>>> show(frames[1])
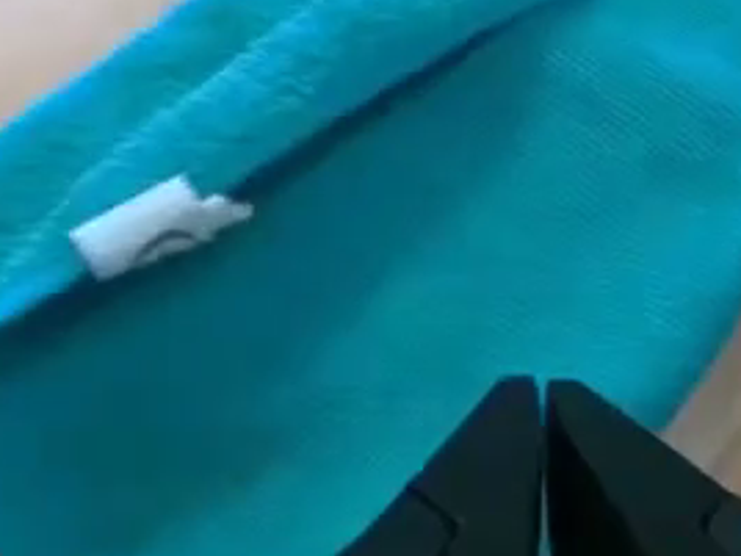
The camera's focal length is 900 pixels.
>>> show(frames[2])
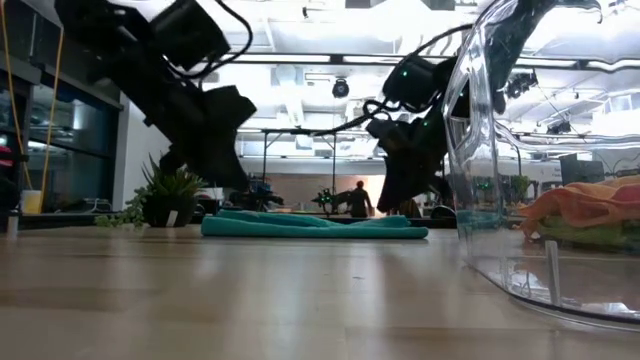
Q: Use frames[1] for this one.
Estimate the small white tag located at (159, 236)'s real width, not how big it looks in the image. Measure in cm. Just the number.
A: 1.2
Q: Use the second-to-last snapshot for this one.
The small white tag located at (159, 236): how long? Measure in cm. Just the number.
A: 2.8
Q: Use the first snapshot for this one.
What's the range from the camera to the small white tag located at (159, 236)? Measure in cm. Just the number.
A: 16.0
